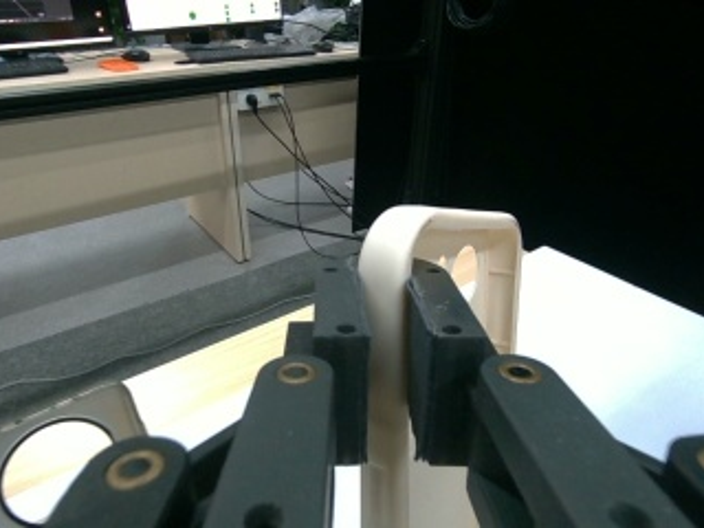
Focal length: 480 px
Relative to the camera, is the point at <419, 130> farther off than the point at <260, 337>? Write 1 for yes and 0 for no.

1

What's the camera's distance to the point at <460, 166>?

4.8 feet

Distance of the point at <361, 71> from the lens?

4.5 feet

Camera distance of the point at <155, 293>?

5.6 feet

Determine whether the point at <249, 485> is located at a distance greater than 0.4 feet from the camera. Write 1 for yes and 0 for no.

0

